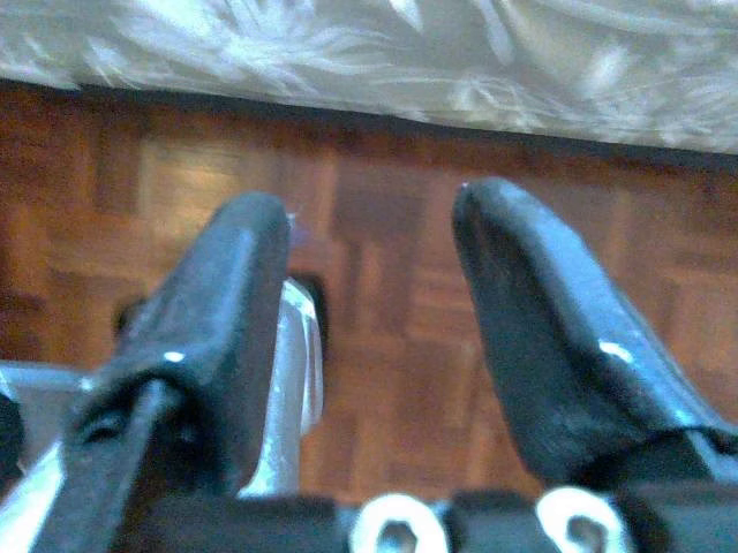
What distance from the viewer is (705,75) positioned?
39.1cm

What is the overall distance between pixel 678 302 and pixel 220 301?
89.8cm

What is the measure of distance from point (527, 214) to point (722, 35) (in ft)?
1.329

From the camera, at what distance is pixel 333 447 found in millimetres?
741

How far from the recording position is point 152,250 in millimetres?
660

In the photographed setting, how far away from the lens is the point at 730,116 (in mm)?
457

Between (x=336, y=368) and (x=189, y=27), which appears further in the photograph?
(x=336, y=368)

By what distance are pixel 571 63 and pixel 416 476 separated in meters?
0.641

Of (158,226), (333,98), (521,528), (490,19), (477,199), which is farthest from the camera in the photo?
(158,226)

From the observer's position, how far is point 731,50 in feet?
1.184

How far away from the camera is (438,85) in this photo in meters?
0.431

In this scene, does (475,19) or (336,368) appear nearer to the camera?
(475,19)

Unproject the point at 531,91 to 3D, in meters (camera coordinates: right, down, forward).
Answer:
(0.150, -0.171, 0.432)

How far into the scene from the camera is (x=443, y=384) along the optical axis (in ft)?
2.438

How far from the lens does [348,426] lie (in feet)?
2.424

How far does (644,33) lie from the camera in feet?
1.167

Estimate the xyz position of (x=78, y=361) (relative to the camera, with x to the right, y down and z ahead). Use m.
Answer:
(-0.433, 0.130, 0.674)

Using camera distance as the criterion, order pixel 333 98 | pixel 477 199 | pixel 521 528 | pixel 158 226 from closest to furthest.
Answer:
pixel 521 528
pixel 477 199
pixel 333 98
pixel 158 226

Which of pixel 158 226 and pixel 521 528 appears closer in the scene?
pixel 521 528

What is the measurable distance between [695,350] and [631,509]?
2.988ft

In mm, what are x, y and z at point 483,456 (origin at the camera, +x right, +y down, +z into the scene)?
(187, 307, 768)

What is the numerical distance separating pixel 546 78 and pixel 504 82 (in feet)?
0.119
